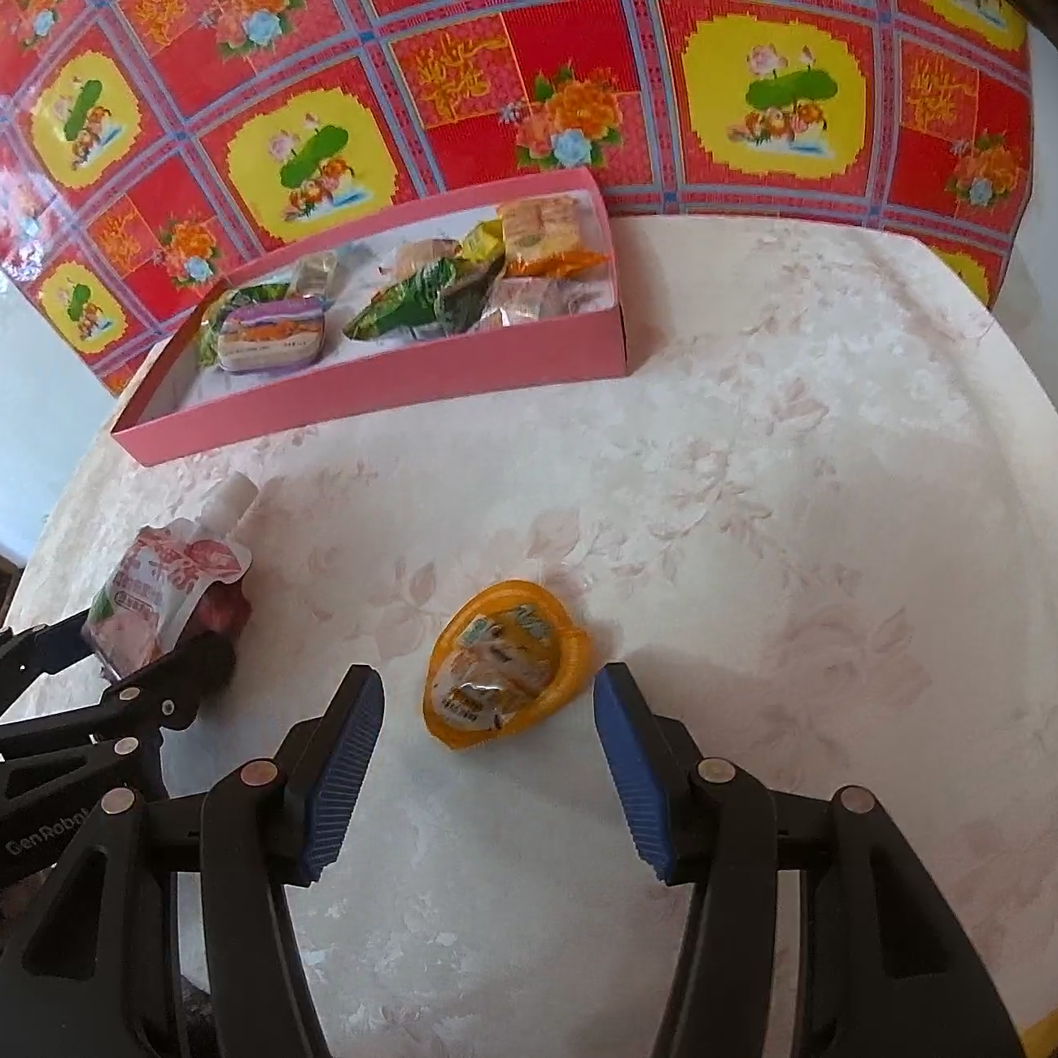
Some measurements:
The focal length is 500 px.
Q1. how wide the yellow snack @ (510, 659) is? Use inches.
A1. Somewhere near 1.8 in.

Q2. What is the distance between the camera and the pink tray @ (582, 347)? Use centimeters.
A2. Roughly 16.9 cm.

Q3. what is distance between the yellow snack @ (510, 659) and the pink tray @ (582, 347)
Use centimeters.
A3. Looks like 11.4 cm.

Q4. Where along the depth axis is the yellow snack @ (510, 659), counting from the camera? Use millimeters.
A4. Depth: 122 mm.

